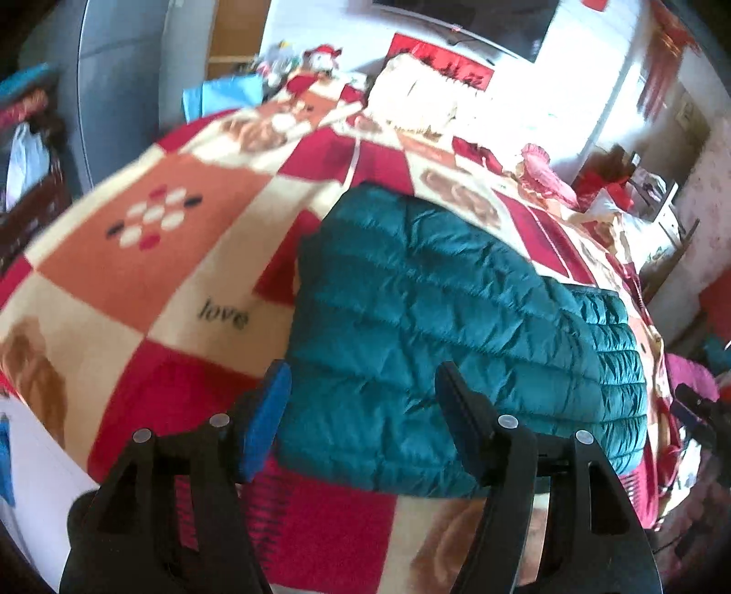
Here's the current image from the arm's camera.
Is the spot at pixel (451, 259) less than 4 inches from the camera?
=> No.
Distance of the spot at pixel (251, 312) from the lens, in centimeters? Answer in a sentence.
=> Along the camera's viewing axis, the spot at pixel (251, 312) is 25.6 centimeters out.
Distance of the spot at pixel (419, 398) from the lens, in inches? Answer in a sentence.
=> Along the camera's viewing axis, the spot at pixel (419, 398) is 6.5 inches out.
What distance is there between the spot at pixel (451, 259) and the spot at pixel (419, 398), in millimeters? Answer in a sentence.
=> distance from the spot at pixel (451, 259) to the spot at pixel (419, 398) is roughly 115 millimeters
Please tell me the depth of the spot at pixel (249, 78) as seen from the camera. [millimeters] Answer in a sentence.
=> The depth of the spot at pixel (249, 78) is 715 millimeters.
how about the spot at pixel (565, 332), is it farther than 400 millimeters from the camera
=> No.
